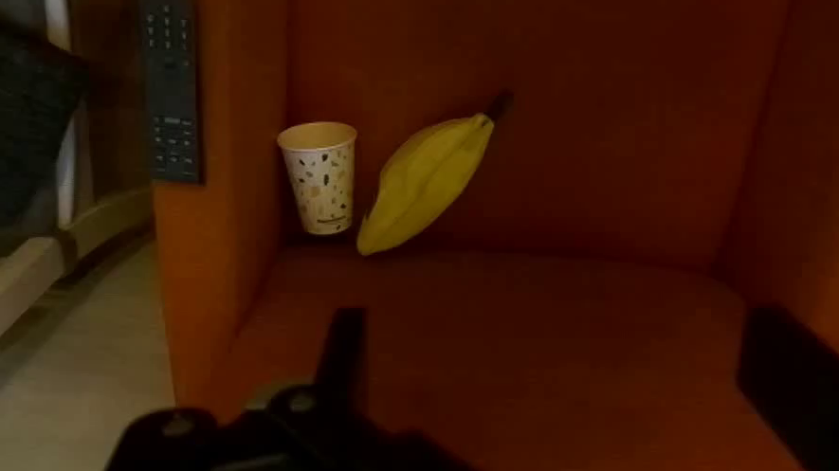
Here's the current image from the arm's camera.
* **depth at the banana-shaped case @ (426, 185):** 771 mm
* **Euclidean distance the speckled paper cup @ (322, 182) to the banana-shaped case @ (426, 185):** 115 mm
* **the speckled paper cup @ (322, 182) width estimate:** 71 mm
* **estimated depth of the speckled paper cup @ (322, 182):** 771 mm
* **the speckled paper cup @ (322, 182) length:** 130 mm
